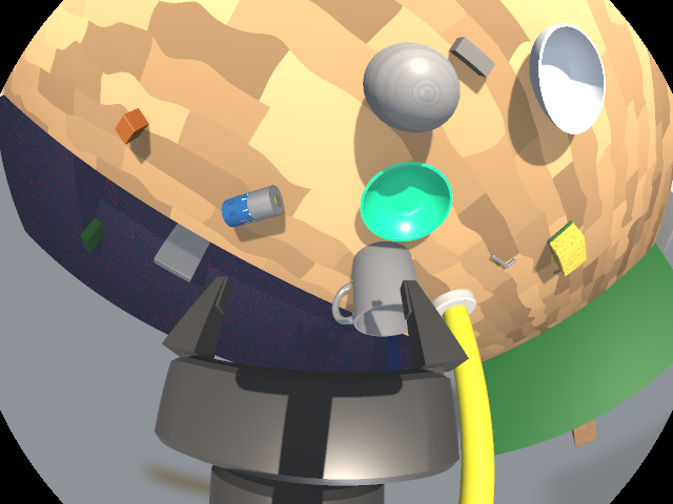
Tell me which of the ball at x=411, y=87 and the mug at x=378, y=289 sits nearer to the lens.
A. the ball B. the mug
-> A
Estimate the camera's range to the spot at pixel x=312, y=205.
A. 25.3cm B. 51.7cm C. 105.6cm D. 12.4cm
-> A
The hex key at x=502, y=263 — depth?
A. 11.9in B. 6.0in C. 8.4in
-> A
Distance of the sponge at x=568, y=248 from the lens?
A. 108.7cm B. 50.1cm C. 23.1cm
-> C
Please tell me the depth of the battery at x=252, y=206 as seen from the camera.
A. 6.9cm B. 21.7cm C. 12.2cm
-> B
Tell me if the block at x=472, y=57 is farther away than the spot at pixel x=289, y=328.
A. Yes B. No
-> B
